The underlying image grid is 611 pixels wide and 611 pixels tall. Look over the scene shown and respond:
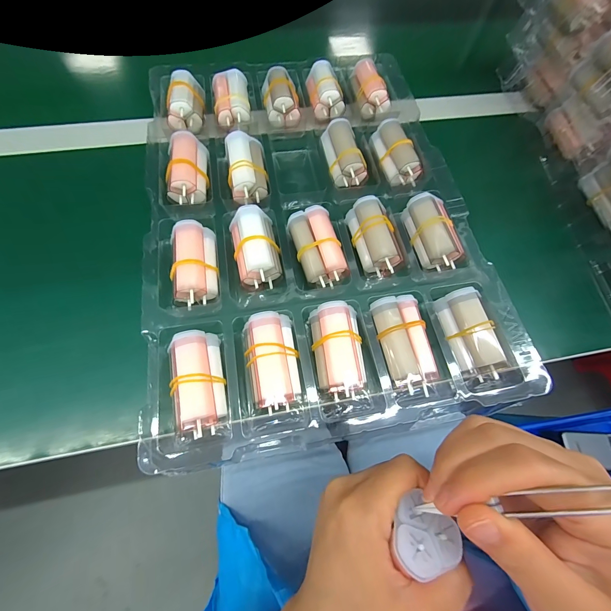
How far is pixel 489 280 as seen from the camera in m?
0.237

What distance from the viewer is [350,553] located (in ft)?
0.457

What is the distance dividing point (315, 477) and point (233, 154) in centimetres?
36.0

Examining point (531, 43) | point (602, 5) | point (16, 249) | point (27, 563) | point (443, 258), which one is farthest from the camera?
point (16, 249)

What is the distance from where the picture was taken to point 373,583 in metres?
0.135

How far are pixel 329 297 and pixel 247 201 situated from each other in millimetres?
119

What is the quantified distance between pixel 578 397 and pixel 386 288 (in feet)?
3.398

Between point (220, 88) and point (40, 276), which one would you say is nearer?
point (220, 88)

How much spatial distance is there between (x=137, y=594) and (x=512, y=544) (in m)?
0.871

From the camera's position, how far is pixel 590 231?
29.1 cm

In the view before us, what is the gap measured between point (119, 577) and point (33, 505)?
24.9cm

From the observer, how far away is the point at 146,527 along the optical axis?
2.177 ft

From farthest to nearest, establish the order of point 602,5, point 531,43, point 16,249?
point 16,249, point 531,43, point 602,5

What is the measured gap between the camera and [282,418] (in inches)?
8.42

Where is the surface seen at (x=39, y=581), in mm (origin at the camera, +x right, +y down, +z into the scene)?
(-568, 589, 621)

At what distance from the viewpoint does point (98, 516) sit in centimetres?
66.2

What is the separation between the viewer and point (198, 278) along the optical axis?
223 millimetres

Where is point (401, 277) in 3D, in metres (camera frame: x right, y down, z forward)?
(0.087, -0.025, 0.264)

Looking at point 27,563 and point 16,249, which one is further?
point 16,249

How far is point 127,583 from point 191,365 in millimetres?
787

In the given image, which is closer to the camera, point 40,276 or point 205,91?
point 205,91

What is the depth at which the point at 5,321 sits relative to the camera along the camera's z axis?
0.862m

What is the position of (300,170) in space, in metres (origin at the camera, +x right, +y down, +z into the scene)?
(-0.005, -0.143, 0.308)
